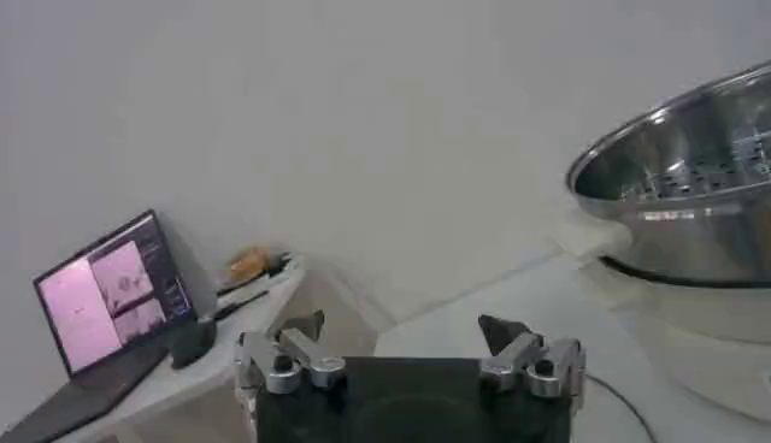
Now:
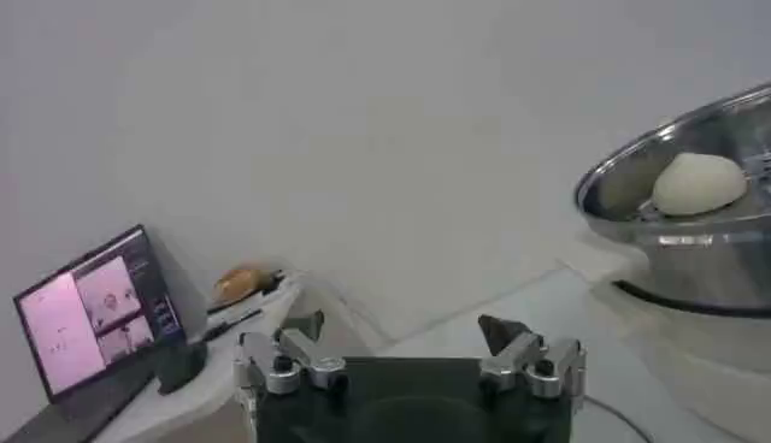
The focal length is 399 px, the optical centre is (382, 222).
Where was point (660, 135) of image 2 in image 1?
[652, 118]
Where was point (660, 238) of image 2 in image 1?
[645, 215]
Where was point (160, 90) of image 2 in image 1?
[168, 79]
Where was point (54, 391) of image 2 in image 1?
[74, 369]
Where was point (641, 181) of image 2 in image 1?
[632, 163]
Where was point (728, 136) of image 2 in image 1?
[718, 119]
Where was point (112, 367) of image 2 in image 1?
[128, 346]
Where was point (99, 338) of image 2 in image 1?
[115, 319]
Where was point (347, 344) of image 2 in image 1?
[350, 325]
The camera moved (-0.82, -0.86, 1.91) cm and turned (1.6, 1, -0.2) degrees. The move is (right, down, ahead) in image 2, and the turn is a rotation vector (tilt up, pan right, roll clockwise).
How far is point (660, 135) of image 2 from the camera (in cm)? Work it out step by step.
Same point in image 1: (652, 118)
Lens distortion: small
With the camera's turn undone = (652, 118) rotated by (-1.6, -1, 0.2) degrees = (641, 132)
Parallax in x = 641 - 660 = -19 px
Pixels from centre = 641 - 382 = 259 px
Depth = (focal length · move right - pixels from centre · move ahead) / parallax = (399 · (-0.82) - 259 · 1.91) / (-19) = (-327.18 - 494.69) / (-19) = -821.87 / (-19) = 43.3 cm
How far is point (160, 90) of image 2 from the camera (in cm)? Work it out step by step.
Same point in image 1: (168, 79)
Lens distortion: small
With the camera's turn undone = (168, 79) rotated by (-1.6, -1, 0.2) degrees = (162, 89)
Parallax in x = 162 - 160 = 2 px, too small to triangulate
Depth ≈ 70.9 cm
